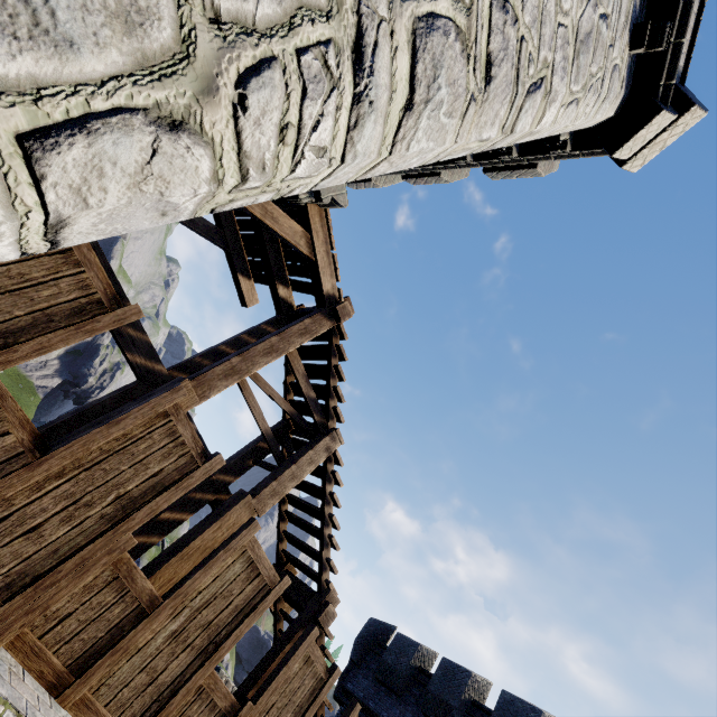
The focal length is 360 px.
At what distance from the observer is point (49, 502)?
3.20 m

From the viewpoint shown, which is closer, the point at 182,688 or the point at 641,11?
the point at 182,688

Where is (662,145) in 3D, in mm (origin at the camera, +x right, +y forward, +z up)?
(6221, 7332, 4365)

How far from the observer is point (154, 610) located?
3779 millimetres

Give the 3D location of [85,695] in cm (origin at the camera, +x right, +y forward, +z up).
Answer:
(-258, 339, -318)

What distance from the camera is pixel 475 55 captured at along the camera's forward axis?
7.55 feet

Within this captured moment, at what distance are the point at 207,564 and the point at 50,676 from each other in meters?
1.46

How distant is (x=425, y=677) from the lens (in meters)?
13.9

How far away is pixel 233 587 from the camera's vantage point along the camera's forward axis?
442cm

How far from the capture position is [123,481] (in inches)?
141

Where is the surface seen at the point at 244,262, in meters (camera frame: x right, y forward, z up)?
(-2.49, 7.85, 2.10)

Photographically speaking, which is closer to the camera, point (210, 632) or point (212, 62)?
point (212, 62)

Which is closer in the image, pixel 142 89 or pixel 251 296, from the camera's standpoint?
pixel 142 89

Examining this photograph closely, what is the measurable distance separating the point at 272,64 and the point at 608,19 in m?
5.29

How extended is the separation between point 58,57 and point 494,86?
2.70 metres

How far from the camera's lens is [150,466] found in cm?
375

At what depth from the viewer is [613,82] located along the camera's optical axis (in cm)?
510

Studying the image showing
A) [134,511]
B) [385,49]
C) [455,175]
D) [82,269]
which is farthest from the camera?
[455,175]

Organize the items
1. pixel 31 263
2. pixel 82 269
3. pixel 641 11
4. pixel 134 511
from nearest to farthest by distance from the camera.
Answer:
pixel 31 263 < pixel 82 269 < pixel 134 511 < pixel 641 11

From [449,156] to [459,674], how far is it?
1646 centimetres

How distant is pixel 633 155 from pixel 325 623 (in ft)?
35.3

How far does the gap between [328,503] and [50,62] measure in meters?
6.54

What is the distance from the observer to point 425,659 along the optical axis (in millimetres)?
14602
